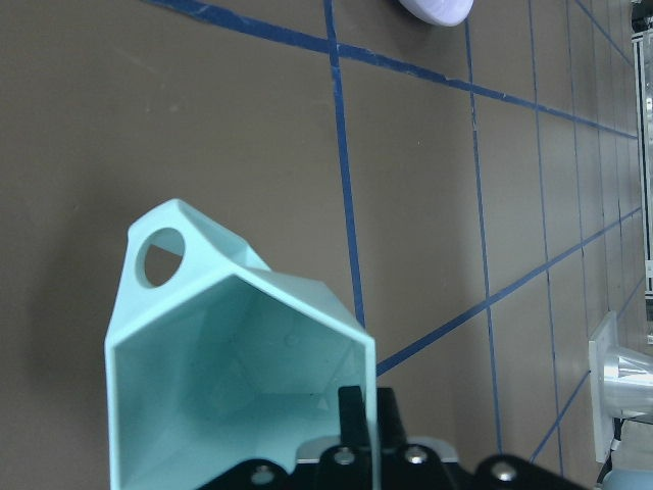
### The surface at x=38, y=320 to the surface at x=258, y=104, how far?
Looks like 16.2 cm.

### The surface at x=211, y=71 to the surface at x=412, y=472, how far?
Looks like 21.9 cm.

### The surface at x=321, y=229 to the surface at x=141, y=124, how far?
Looks like 13.5 cm.

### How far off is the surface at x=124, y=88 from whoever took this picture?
Around 21.4 cm.

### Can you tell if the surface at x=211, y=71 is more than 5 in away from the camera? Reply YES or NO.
YES.

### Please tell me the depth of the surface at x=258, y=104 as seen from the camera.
I'd say 27.7 cm.

